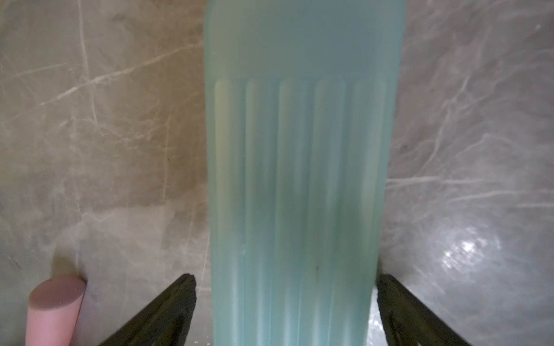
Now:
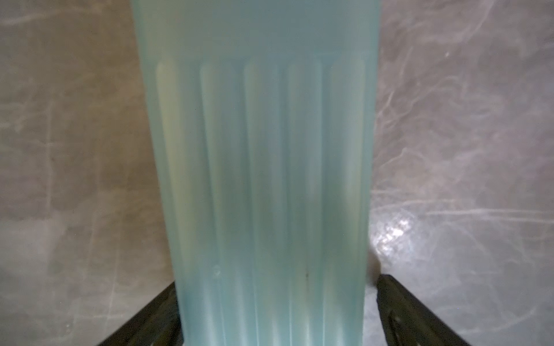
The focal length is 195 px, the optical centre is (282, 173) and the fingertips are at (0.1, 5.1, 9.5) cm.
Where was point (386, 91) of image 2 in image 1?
[461, 76]
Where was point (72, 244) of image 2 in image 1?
[178, 226]
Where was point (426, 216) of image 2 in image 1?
[515, 208]
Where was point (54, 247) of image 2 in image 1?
[166, 228]
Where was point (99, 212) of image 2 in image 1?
[197, 200]
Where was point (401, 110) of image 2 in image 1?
[479, 94]
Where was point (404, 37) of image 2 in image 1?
[481, 18]
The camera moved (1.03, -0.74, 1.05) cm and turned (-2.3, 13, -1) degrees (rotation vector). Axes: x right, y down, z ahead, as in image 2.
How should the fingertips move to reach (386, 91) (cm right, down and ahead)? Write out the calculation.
In image 1: (461, 76)
Lens distortion: small
Corrected for the turn = (461, 76) rotated by (2.3, -13, 1) degrees = (396, 85)
Shift in x = 396 - 386 = 10 px
Pixels from centre = 396 - 282 = 114 px
Depth = (focal length * move right - pixels from centre * move ahead) / shift = (195 * 1.03 - 114 * 1.05) / 10 = (200.85 - 119.7) / 10 = 81.15 / 10 = 8.1 cm
Right of the camera: about 4.3 cm
Down from the camera: about -3.2 cm
Offset = (right, down, depth) - fingertips = (4.3, -3.2, 8.1) - (0.1, 5.1, 9.5) = (4.2, -8.3, -1.4) cm
Between the fingers? no
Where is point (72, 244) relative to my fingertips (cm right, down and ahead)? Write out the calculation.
In image 1: (178, 226)
Lens distortion: small
Corrected for the turn = (178, 226) rotated by (2.3, -13, 1) degrees = (113, 223)
Shift in x = 113 - 72 = 41 px
Pixels from centre = 113 - 282 = -169 px
Depth = (focal length * move right - pixels from centre * move ahead) / shift = (195 * 1.03 - (-169) * 1.05) / 41 = (200.85 - (-177.45)) / 41 = 378.3 / 41 = 9.2 cm
Right of the camera: about -10.0 cm
Down from the camera: about 3.1 cm
Offset = (right, down, depth) - fingertips = (-10.0, 3.1, 9.2) - (0.1, 5.1, 9.5) = (-10.1, -2.0, -0.3) cm
Between the fingers? no
